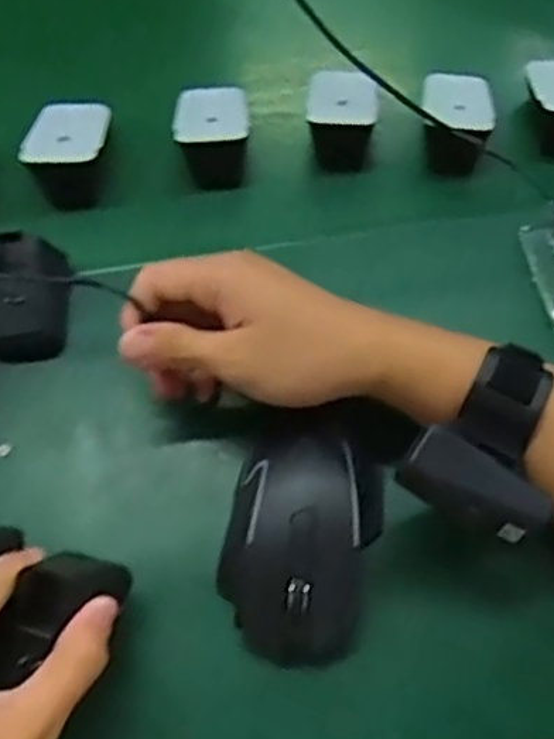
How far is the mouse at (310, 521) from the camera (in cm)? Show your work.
Edges: (331, 408), (266, 659)
Real size ≈ 13.0 cm
Size in pixels = √((331 − 266)² + (659 − 408)²) = 259 px
Focal length ≈ 840 px
Depth = focal length × real size / size in pixels = 840 × 13.0 / 259 = 42.2 cm
